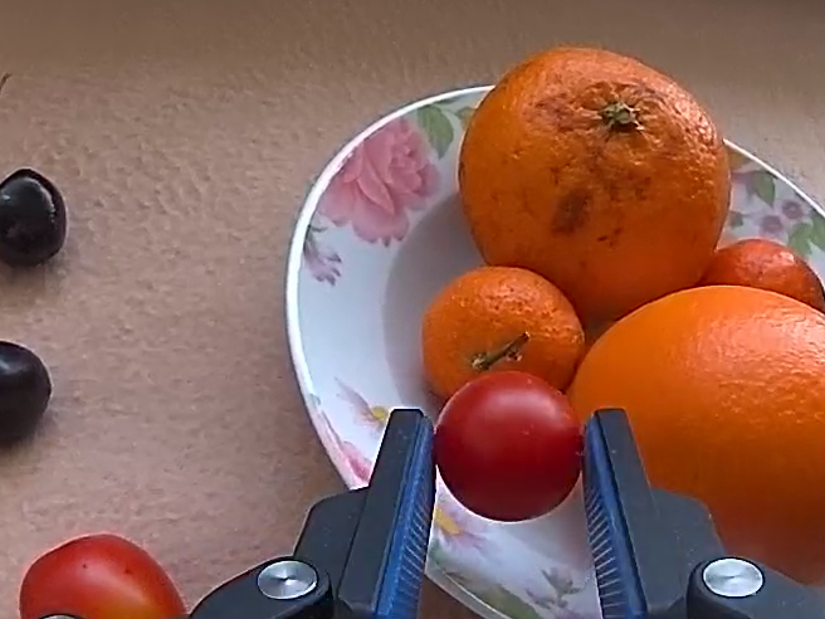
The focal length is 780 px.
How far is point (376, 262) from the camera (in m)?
0.190
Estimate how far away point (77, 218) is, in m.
0.191
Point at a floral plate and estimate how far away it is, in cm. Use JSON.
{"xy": [381, 234], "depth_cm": 19.6}
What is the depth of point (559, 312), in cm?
17.4
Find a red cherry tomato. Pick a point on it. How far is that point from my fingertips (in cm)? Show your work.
Where the fingertips would meet: at (509, 435), depth ≈ 13.1 cm
Red cherry tomato: at (507, 439), depth ≈ 11.6 cm
Forward = object depth − fingertip depth = 11.6 − 13.1 = -1.5 cm
Right of the fingertips ≈ 0.0 cm
Down from the fingertips ≈ -0.3 cm
Total distance = √(forward² + right² + down²) = √((-1.5)² + 0.0² + (-0.3)²) = 1.5 cm
